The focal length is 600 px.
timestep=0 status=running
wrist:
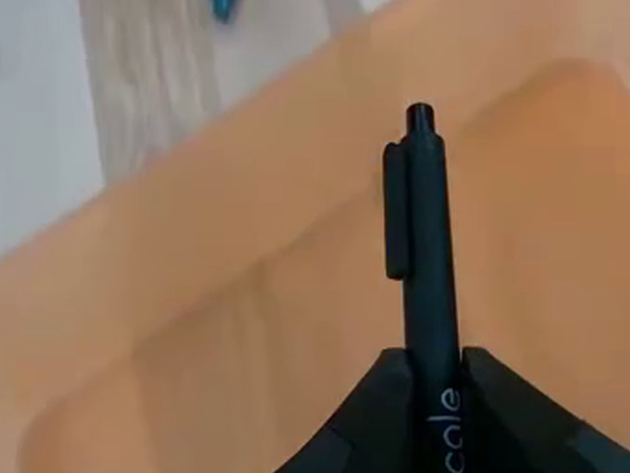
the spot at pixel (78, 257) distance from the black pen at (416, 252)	14.1 centimetres
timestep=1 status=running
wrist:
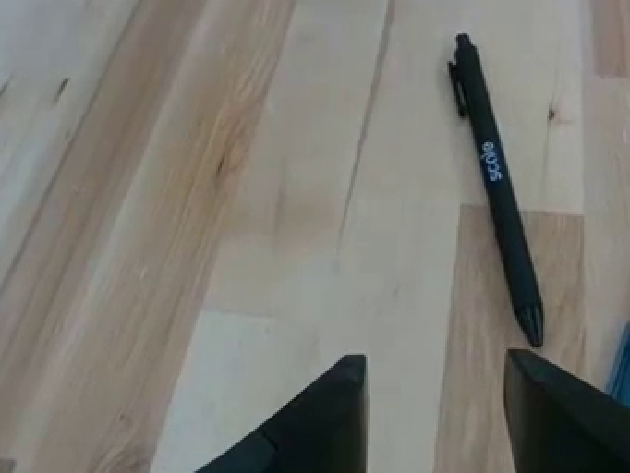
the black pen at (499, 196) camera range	21.9 centimetres
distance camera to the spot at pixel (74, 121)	27.6 centimetres
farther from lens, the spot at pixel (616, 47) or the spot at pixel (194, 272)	The spot at pixel (616, 47)
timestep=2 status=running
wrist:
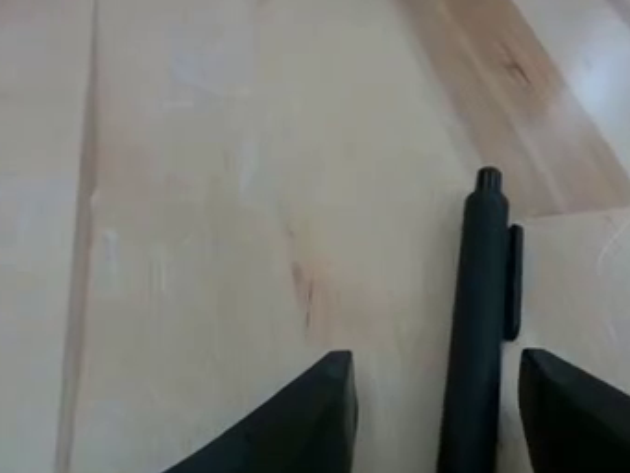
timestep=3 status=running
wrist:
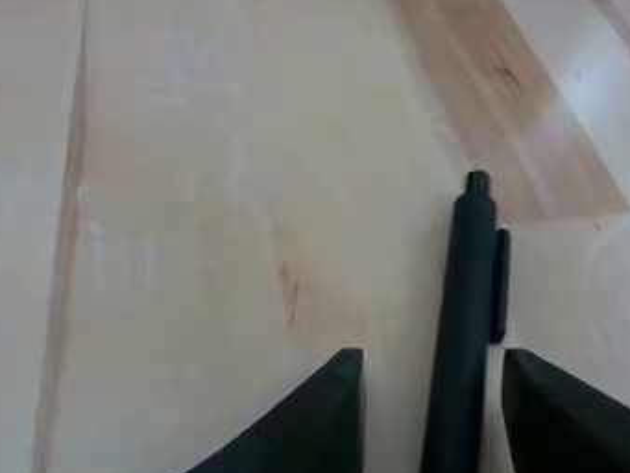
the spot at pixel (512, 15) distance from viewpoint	20.1 centimetres
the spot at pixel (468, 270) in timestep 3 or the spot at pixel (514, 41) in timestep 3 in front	The spot at pixel (468, 270) in timestep 3
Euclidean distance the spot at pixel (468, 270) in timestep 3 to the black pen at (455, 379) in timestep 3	2.5 centimetres
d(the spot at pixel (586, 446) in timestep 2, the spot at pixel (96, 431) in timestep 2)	6.5 centimetres
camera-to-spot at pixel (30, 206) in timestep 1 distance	25.4 centimetres
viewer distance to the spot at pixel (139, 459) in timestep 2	7.9 centimetres
